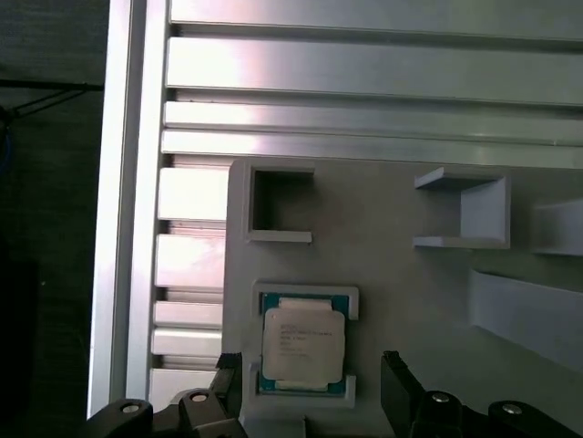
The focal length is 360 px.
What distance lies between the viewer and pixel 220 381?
0.406 ft

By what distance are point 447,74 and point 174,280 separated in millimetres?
206

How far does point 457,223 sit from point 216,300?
14.9cm

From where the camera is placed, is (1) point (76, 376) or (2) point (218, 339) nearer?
(2) point (218, 339)

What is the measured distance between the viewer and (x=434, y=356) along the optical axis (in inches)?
8.11

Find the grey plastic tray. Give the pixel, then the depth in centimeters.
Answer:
[393,264], 20.8 centimeters

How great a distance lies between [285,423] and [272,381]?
27 mm

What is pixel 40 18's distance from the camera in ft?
3.60

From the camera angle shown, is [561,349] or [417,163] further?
[417,163]

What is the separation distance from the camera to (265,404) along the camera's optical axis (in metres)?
0.20

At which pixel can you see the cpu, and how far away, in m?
(303, 342), 0.191 m

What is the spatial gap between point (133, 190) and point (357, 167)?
135mm

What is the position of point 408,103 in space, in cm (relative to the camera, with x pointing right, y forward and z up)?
(7.2, 21.8, 7.2)

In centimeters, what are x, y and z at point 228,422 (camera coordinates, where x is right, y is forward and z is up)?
(-1.6, 9.1, -5.1)

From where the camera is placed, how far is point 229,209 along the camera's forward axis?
0.689 ft

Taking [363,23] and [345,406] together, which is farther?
[363,23]

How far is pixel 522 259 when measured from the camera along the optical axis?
208 mm

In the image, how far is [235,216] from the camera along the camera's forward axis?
20.9cm

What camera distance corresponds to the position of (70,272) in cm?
105.8
